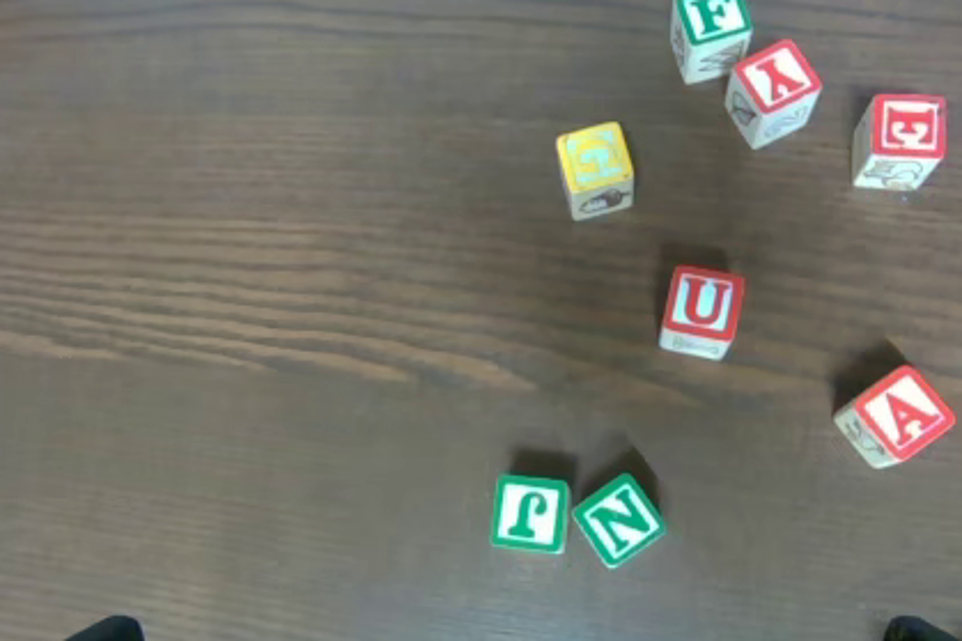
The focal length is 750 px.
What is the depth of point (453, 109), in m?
0.39
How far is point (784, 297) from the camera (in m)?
0.35
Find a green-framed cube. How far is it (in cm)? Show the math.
Pixel: (710, 42)
Edge pixels: (673, 40), (752, 22)
Apparent size = sqrt((752 - 673)**2 + (40 - 22)**2) = 81 px
Actual size ~ 3.6 cm
Depth = focal length * actual size / apparent size = 750 * 3.6 / 81 = 33.3 cm
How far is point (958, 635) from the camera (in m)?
0.31
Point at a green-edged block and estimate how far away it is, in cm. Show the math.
Pixel: (618, 515)
Edge pixels: (599, 490), (640, 551)
Apparent size = sqrt((640 - 599)**2 + (551 - 490)**2) = 73 px
Actual size ~ 3.0 cm
Depth = focal length * actual size / apparent size = 750 * 3.0 / 73 = 30.8 cm
